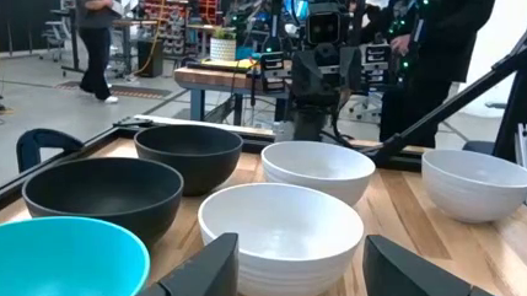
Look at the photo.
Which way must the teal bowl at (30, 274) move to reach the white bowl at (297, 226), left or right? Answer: right
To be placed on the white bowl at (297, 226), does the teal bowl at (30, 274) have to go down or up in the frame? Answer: up
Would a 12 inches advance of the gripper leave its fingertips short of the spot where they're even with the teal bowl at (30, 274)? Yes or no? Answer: no
